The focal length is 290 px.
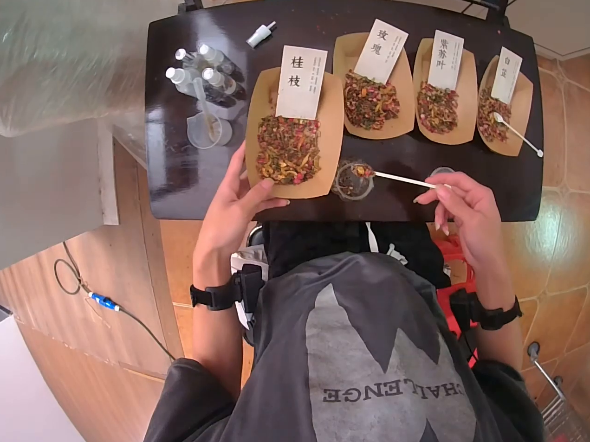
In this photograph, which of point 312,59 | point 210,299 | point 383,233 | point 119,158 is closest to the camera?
point 312,59

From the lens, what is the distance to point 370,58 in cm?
37.8

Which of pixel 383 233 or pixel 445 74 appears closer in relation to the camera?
pixel 445 74

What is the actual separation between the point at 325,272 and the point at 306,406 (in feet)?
0.690

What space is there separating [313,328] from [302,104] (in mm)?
277

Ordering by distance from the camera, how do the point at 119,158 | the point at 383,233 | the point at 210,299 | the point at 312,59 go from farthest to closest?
the point at 119,158, the point at 383,233, the point at 210,299, the point at 312,59

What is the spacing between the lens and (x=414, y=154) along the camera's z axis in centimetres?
50.5

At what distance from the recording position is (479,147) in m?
0.401

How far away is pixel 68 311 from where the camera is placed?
1334mm

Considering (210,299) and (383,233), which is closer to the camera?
(210,299)

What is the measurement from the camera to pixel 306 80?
12.93 inches

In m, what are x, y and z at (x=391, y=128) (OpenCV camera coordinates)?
(0.149, -0.141, 0.405)

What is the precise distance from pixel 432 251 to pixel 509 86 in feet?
1.159

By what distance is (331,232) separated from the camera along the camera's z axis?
1.565 feet

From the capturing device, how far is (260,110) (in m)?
0.346

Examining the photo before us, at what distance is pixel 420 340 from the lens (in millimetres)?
275

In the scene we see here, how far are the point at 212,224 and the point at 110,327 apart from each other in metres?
1.510

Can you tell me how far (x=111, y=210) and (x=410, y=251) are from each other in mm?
1235

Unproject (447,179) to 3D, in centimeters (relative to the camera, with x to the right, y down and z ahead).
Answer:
(18.2, -4.8, 30.1)

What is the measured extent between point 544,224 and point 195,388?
1.465 metres

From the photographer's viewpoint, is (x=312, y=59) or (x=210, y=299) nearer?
(x=312, y=59)

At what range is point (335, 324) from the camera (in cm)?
30.4

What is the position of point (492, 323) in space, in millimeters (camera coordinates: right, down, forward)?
(258, 134, 287)
